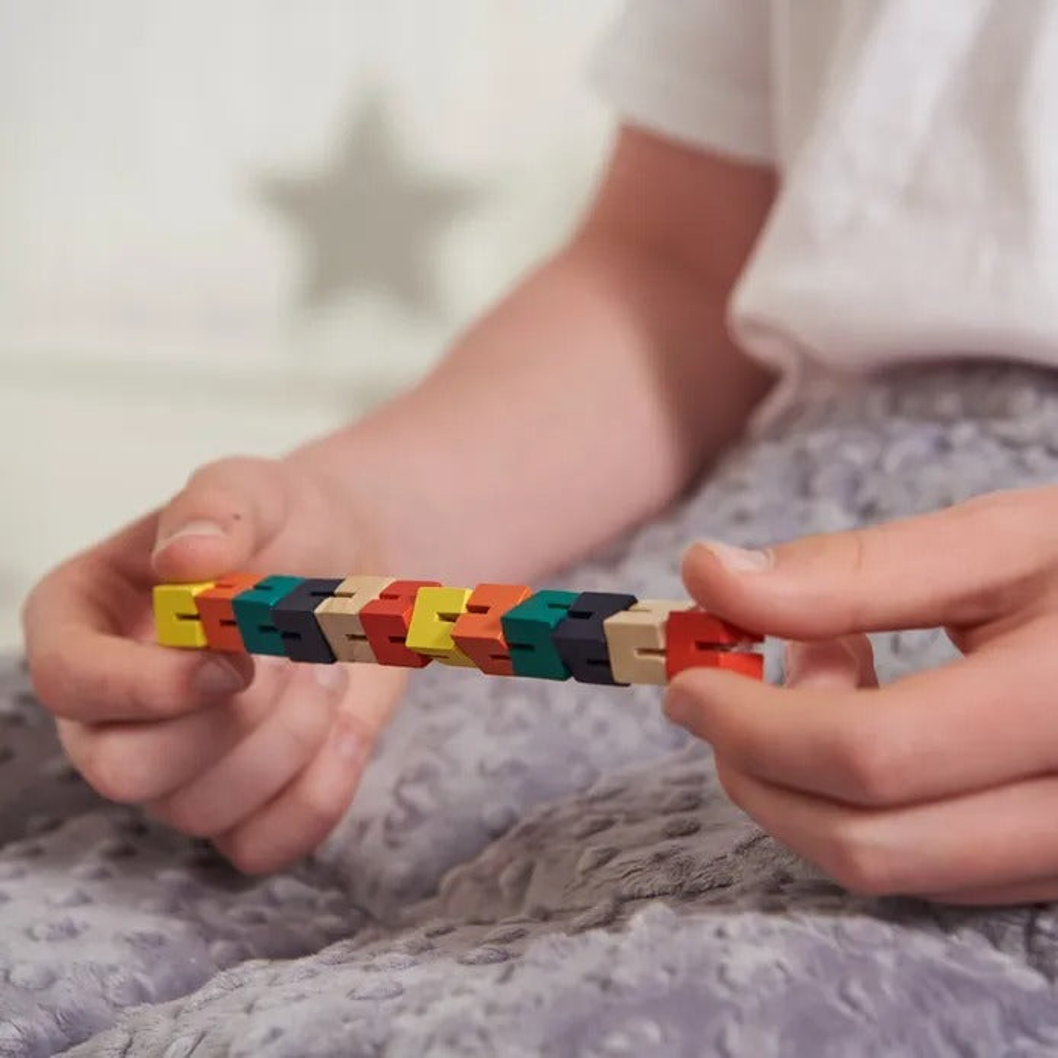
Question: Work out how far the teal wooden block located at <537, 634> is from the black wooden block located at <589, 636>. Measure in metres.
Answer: Roughly 0.010 m.

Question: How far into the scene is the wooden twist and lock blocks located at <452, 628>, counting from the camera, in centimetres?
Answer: Roughly 40.8 cm.

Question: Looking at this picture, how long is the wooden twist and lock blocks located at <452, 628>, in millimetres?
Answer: Roughly 112 mm.

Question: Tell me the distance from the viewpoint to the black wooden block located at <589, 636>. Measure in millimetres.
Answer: Roughly 388 mm.

